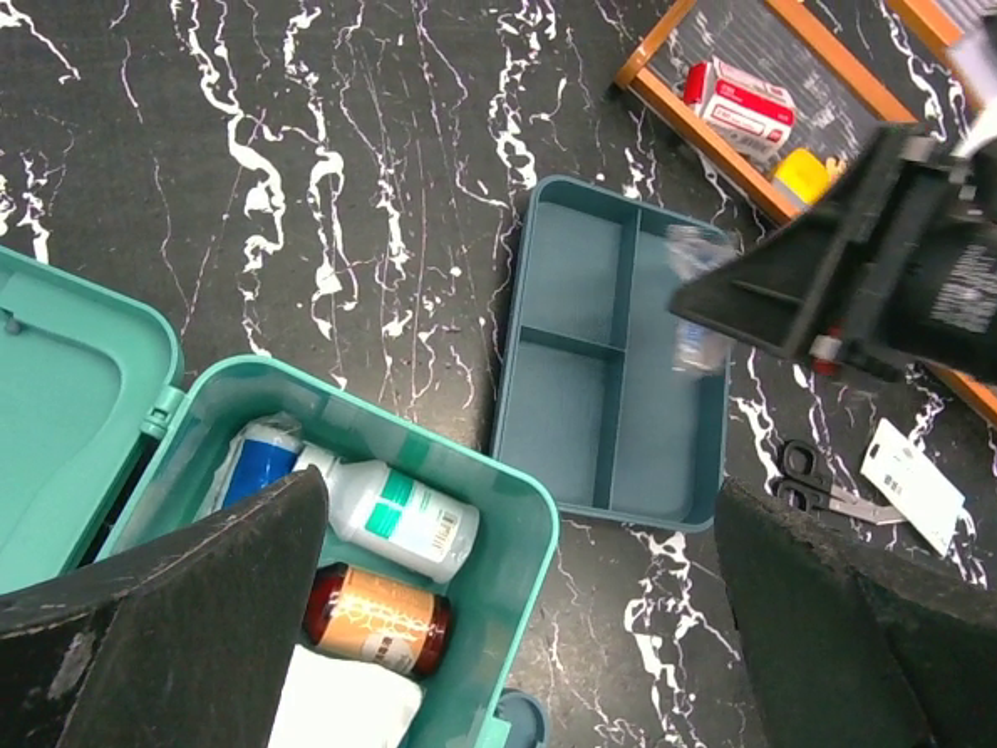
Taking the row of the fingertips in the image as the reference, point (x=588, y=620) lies below it.
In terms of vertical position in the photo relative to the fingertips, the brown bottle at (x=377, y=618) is further down.
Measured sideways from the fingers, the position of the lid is 17.9cm left.
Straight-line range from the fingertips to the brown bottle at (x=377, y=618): 20.5cm.
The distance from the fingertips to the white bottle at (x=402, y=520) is 19.9cm.
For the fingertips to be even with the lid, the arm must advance 7.3cm.
